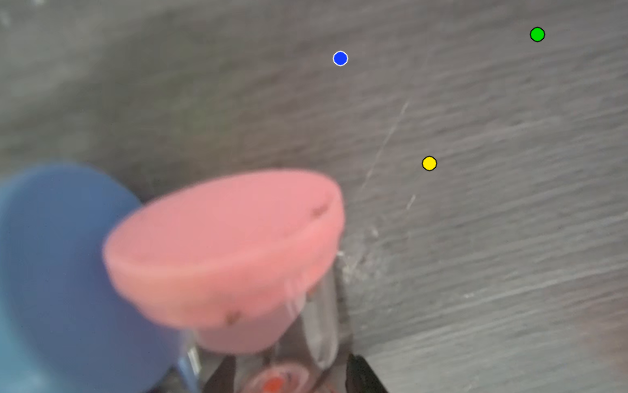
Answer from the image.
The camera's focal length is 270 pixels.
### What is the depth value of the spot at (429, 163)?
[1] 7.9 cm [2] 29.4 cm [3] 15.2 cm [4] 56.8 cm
[1] 7.9 cm

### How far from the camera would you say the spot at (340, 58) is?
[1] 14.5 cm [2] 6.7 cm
[2] 6.7 cm

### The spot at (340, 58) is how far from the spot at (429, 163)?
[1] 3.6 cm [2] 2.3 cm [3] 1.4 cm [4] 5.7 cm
[1] 3.6 cm

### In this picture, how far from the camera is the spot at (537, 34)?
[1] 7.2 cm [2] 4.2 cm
[1] 7.2 cm

